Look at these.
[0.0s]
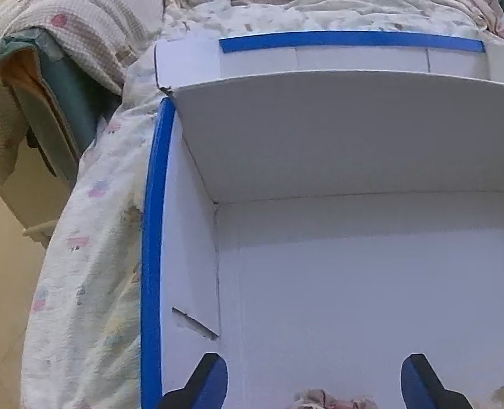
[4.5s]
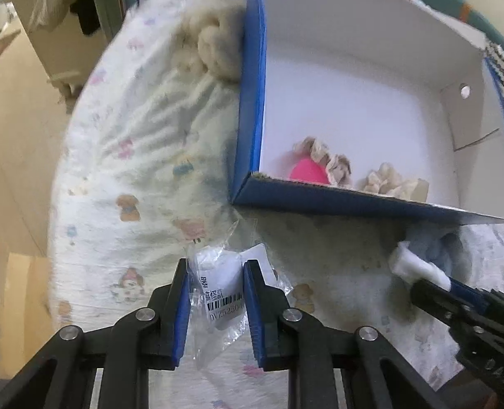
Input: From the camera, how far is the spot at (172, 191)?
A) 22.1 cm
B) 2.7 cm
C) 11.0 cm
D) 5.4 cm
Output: A
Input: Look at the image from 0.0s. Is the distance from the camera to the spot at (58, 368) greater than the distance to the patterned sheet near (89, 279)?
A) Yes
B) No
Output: B
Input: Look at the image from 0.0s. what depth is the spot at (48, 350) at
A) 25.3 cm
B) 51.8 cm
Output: A
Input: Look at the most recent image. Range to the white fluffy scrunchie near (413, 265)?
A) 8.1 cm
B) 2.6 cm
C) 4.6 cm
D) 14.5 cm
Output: D
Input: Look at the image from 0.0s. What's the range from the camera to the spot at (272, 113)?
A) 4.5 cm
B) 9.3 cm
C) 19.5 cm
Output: C
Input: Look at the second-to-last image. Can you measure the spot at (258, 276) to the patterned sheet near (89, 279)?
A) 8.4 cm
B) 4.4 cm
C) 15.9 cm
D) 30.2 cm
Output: C
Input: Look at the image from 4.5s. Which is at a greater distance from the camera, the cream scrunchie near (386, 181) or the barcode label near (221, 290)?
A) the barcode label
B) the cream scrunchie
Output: B
